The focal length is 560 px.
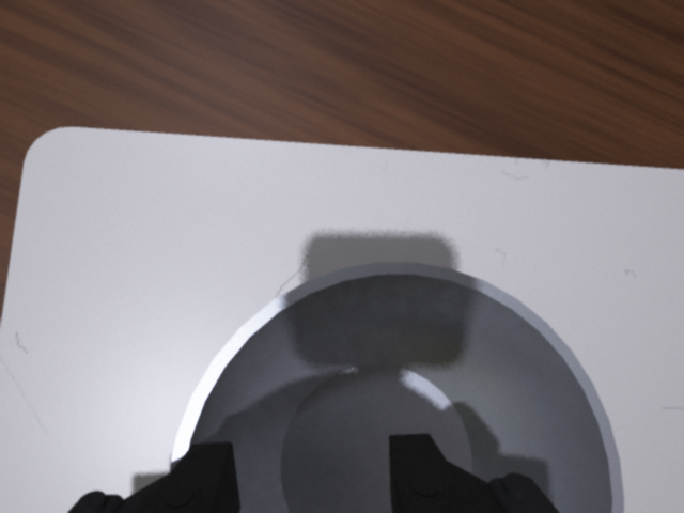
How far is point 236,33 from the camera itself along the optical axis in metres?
0.189

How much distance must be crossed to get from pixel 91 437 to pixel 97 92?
0.348ft

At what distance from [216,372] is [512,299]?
0.241 feet

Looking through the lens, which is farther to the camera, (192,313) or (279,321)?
(192,313)

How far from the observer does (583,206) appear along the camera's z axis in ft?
0.622

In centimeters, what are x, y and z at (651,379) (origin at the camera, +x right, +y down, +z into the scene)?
(10.0, 4.0, 18.1)

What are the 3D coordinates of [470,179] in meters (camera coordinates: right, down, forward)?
(0.043, -0.026, 0.187)

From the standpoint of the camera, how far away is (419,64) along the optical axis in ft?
0.639

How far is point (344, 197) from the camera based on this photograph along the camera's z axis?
180 mm

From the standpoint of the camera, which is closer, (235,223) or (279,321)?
(279,321)

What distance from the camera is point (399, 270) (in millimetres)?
137

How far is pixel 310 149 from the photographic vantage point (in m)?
0.182

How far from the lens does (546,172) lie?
7.49 inches

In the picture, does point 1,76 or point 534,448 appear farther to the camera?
point 1,76

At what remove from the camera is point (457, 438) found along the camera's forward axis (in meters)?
0.166

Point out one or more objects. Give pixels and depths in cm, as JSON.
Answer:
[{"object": "bowl", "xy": [399, 375], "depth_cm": 16.7}]

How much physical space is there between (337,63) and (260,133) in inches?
1.44

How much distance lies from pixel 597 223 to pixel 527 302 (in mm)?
38
